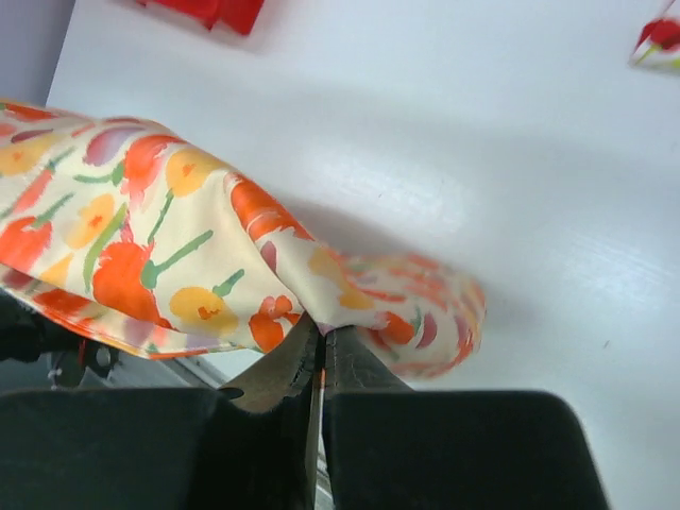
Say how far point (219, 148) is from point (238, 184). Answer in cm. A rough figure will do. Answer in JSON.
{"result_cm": 43}
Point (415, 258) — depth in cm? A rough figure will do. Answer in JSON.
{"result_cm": 43}
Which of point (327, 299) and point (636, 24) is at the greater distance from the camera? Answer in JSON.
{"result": "point (636, 24)"}
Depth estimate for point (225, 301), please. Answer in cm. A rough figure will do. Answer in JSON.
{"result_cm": 16}
